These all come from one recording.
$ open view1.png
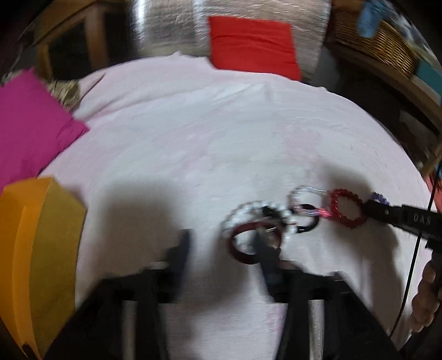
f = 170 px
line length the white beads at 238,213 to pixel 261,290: 7.5 cm
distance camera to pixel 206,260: 13.7 cm
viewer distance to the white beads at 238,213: 16.1 cm
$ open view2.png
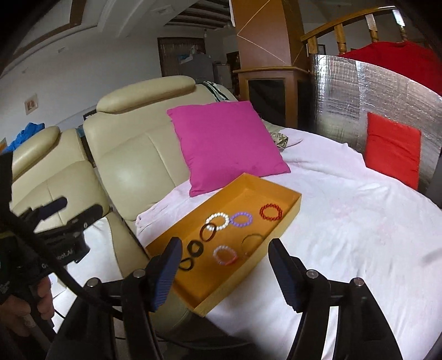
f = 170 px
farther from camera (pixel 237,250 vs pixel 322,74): pixel 322,74
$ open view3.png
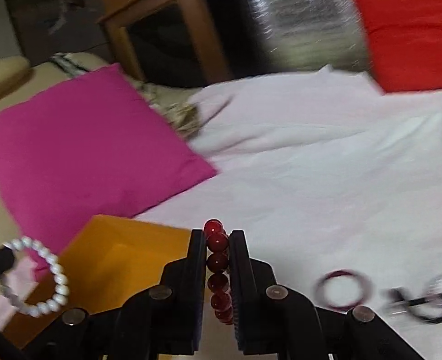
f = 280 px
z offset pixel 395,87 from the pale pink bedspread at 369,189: 26.7 cm
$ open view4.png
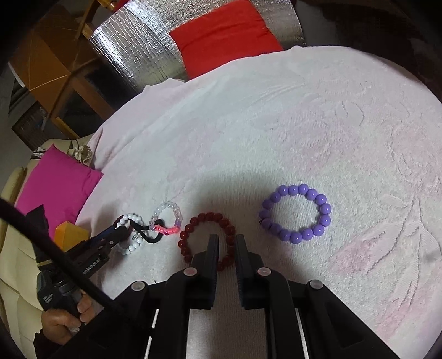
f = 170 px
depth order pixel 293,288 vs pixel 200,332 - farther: pixel 200,332
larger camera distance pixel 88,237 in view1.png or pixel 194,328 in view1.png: pixel 88,237 in view1.png
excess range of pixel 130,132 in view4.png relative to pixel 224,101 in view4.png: 17.5 cm
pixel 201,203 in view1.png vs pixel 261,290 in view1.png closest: pixel 261,290 in view1.png
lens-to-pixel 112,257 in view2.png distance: 38.8 cm
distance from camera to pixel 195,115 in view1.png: 27.4 cm
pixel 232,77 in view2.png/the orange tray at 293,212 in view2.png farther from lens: pixel 232,77 in view2.png
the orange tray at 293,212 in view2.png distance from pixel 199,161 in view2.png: 33.6 cm
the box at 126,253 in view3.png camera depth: 37.9 cm
